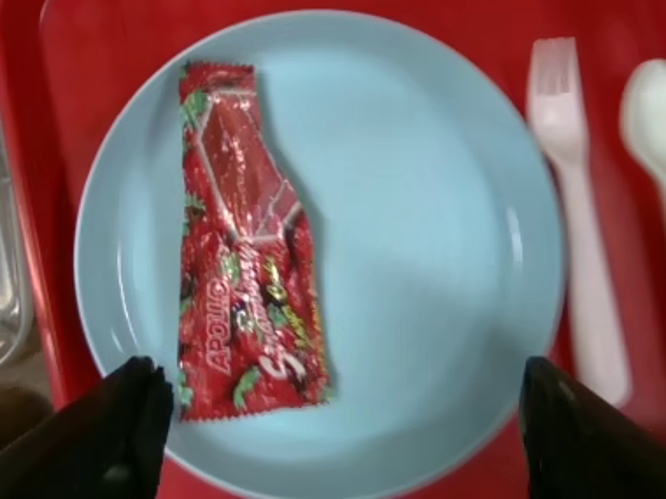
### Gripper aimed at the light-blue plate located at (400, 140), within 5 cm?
yes

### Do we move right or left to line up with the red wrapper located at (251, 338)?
I'm going with left.

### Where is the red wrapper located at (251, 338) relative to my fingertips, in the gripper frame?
Shift 3.4 cm to the left, 7.2 cm down and 9.4 cm forward.

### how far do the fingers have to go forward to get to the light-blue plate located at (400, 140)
15.4 cm or so.

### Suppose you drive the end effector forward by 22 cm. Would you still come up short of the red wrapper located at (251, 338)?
no

